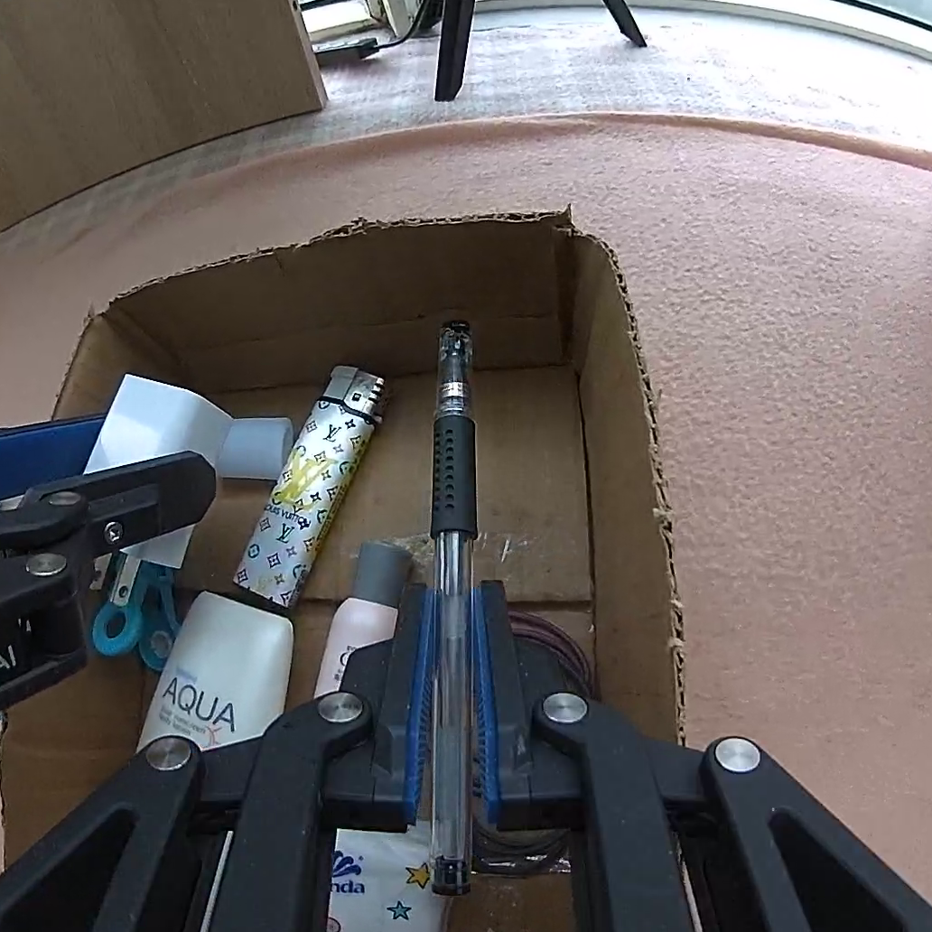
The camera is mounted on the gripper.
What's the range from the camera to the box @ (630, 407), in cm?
12.0 cm
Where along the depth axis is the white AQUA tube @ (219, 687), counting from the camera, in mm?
136 mm
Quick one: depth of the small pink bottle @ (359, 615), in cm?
14.5 cm
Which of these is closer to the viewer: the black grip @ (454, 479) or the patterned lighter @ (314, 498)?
the black grip
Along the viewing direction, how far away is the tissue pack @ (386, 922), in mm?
99 mm
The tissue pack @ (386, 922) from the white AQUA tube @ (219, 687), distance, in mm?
78 mm
